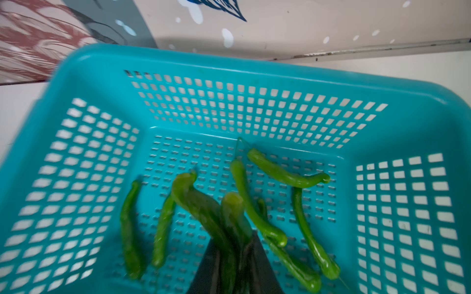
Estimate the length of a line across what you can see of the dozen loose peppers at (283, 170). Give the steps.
Physical size ~ 8.6 cm
Opposite edges: (249, 159), (318, 183)
Size in the image = sqrt((318 - 249)**2 + (183 - 159)**2) = 73 px
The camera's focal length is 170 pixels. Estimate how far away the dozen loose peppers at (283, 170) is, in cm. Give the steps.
Depth = focal length * physical size / size in the image = 170 * 8.6 / 73 = 20.0 cm
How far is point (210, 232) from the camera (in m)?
0.083
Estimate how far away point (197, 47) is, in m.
0.270
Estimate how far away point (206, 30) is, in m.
0.248
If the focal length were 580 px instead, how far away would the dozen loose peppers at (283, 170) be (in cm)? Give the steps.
Depth = focal length * physical size / size in the image = 580 * 8.6 / 73 = 68.3 cm
